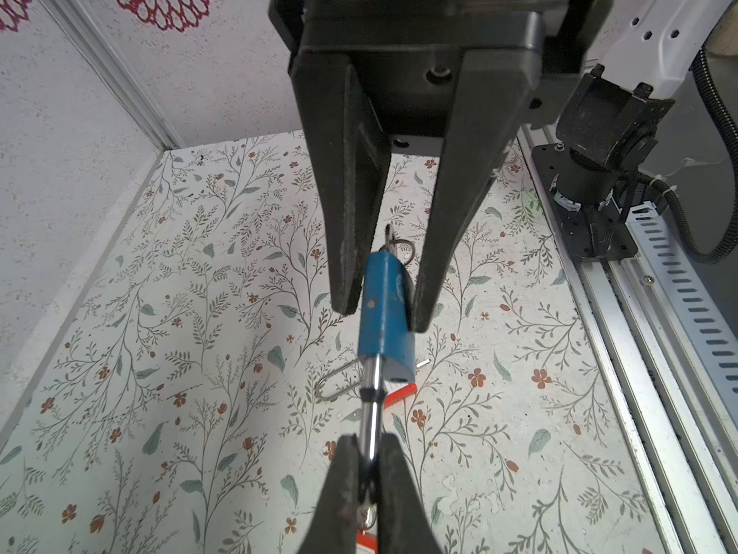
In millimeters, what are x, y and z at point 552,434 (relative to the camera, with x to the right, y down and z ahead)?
(174, 140, 297)

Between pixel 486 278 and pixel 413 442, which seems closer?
pixel 413 442

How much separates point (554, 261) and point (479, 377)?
0.570 ft

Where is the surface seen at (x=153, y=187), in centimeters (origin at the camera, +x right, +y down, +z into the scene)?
(-43.0, -16.8, 61.4)

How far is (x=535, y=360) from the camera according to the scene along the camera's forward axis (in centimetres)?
33.2

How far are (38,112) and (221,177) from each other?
0.28 m

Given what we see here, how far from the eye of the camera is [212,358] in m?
0.40

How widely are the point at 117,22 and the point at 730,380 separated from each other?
0.98 metres

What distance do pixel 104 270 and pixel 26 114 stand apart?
249 mm

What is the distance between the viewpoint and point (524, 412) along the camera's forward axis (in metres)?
0.31

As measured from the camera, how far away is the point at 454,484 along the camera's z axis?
11.39 inches

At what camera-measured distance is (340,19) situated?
0.298 feet

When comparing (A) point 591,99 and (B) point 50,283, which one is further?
(B) point 50,283

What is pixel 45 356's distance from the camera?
0.45 metres

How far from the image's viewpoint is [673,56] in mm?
269

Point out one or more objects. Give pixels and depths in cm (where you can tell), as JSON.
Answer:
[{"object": "table", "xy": [191, 336], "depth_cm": 42.2}, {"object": "blue padlock", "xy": [384, 307], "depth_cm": 9.8}, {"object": "silver shackle", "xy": [371, 393], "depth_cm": 8.8}, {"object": "ring", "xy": [398, 247]}]

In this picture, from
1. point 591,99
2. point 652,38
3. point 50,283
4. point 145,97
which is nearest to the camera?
point 652,38

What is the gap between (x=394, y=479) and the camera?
7.3 centimetres
